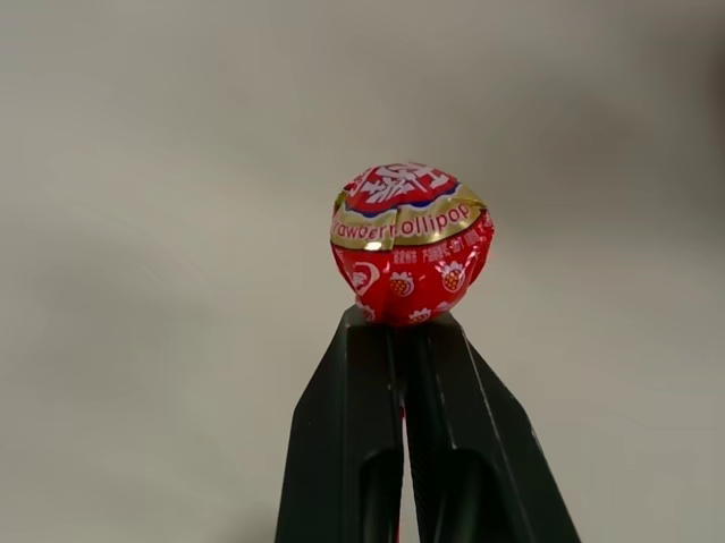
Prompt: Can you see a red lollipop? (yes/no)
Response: yes

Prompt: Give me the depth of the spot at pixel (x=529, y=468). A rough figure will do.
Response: 59 mm

